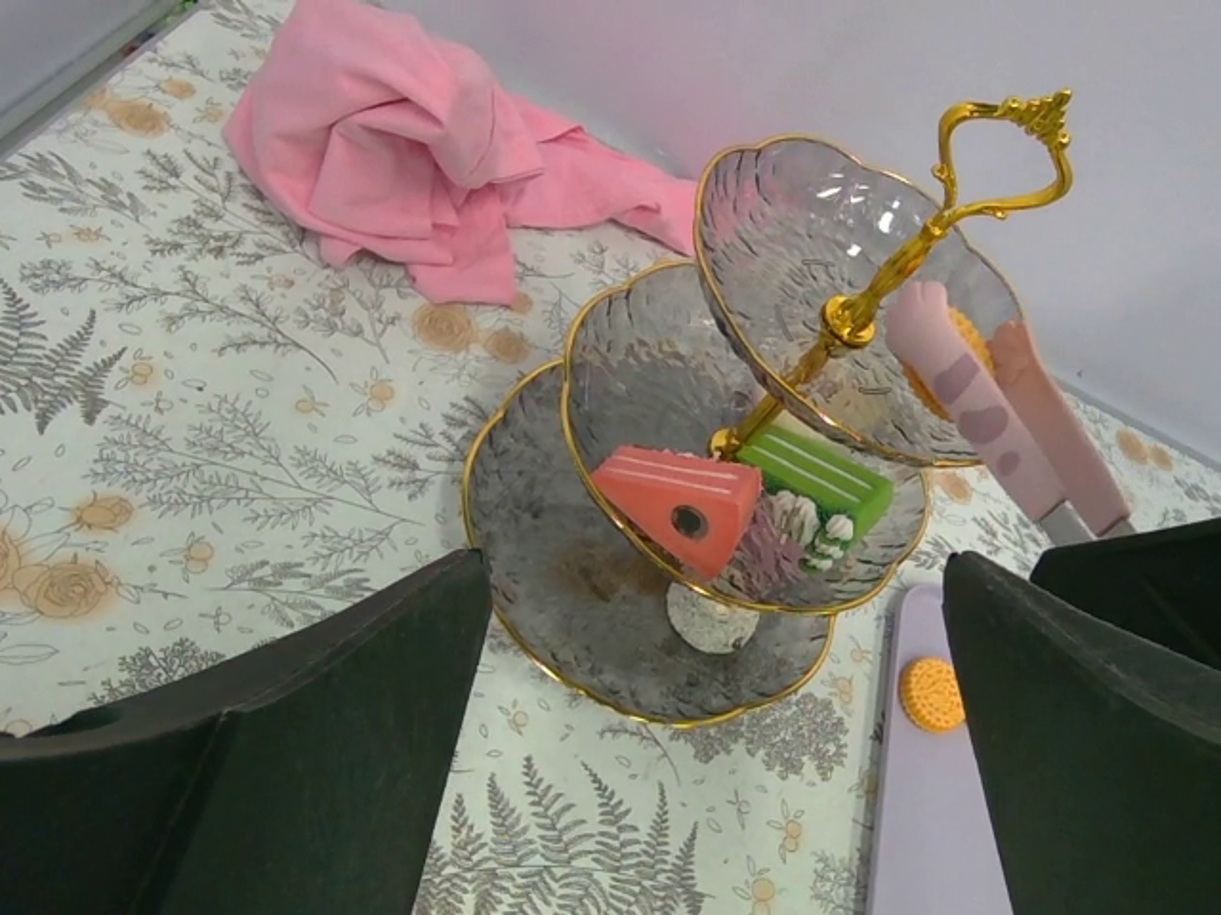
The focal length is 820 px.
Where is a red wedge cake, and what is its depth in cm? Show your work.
Position in the image: (683, 496)
Edge pixels: (646, 536), (704, 458)
Size in the image = √((704 − 646)² + (536 − 458)²) = 97 px
Real size ≈ 4.3 cm
Depth = focal length × real size ÷ size in the image = 820 × 4.3 ÷ 97 = 36.4 cm
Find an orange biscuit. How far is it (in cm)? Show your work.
Position in the image: (931, 700)
Edge pixels: (920, 658), (939, 732)
Size in the image = √((939 − 920)² + (732 − 658)²) = 76 px
Real size ≈ 4.7 cm
Depth = focal length × real size ÷ size in the image = 820 × 4.7 ÷ 76 = 50.7 cm
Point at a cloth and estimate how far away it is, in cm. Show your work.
Position in the image: (409, 161)
Edge pixels: (411, 274), (509, 95)
Size in the image = √((509 − 411)² + (274 − 95)²) = 204 px
Real size ≈ 12.9 cm
Depth = focal length × real size ÷ size in the image = 820 × 12.9 ÷ 204 = 51.9 cm
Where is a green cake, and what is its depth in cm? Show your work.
Position in the image: (802, 467)
Edge pixels: (749, 440), (881, 516)
Size in the image = √((881 − 749)² + (516 − 440)²) = 152 px
Real size ≈ 7.5 cm
Depth = focal length × real size ÷ size in the image = 820 × 7.5 ÷ 152 = 40.5 cm
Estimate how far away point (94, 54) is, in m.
0.526
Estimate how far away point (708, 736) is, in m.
0.459
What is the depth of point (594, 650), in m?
0.454
